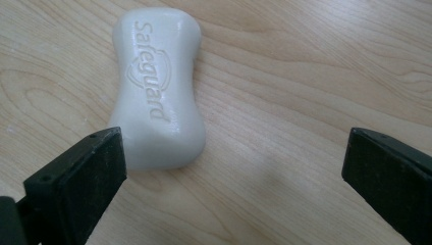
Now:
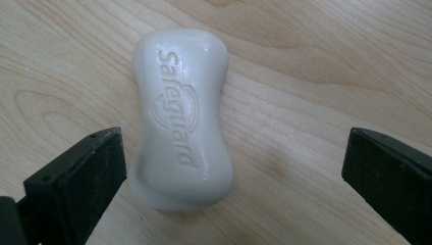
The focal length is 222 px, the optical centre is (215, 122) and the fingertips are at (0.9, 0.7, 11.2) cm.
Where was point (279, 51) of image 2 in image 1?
[250, 34]
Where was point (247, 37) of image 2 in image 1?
[220, 22]
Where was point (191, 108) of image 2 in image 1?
[164, 69]
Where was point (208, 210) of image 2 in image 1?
[184, 179]
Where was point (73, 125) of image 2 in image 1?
[54, 100]
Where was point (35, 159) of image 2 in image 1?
[13, 133]
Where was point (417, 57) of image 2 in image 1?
[374, 40]
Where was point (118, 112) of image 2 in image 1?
[99, 88]
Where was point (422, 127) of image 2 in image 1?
[383, 98]
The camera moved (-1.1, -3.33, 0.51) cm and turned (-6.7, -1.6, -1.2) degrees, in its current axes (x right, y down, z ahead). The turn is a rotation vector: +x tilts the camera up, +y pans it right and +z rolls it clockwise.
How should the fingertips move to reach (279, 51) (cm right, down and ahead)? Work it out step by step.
Match in image 1: (250, 34)
Lens distortion: small
With the camera's turn undone = (250, 34) rotated by (6.7, 1.6, 1.2) degrees = (261, 3)
Parallax in y = 3 - 51 = -48 px
Pixels from centre = 3 - 122 = -119 px
Depth = (focal length × move down - pixels from centre × move ahead) / parallax = (222 × (-3.33) - (-119) × 0.51) / (-48) = (-739.26 - (-60.69)) / (-48) = -678.57 / (-48) = 14.1 cm
Right of the camera = (x - centre x) × depth / focal length = (279 - 215) × 14.1 / 222 = 4.1 cm
Down from the camera = (y - centre y) × depth / focal length = (51 - 122) × 14.1 / 222 = -4.5 cm
From the fingertips = (right, down, depth) - fingertips = (4.1, -4.5, 14.1) - (0.9, 0.7, 11.2) = (3.2, -5.2, 2.9) cm
Is that point where the fingertips would close? no
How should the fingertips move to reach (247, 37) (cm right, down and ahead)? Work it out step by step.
Match in image 1: (220, 22)
Lens distortion: small
With the camera's turn undone = (220, 22) rotated by (6.7, 1.6, 1.2) degrees = (229, -11)
Parallax in y = -11 - 37 = -48 px
Pixels from centre = -11 - 122 = -133 px
Depth = (focal length × move down - pixels from centre × move ahead) / parallax = (222 × (-3.33) - (-133) × 0.51) / (-48) = (-739.26 - (-67.83)) / (-48) = -671.43 / (-48) = 14.0 cm
Right of the camera = (x - centre x) × depth / focal length = (247 - 215) × 14.0 / 222 = 2.0 cm
Down from the camera = (y - centre y) × depth / focal length = (37 - 122) × 14.0 / 222 = -5.4 cm
From the fingertips = (right, down, depth) - fingertips = (2.0, -5.4, 14.0) - (0.9, 0.7, 11.2) = (1.1, -6.1, 2.8) cm
Is that point where the fingertips would close? no
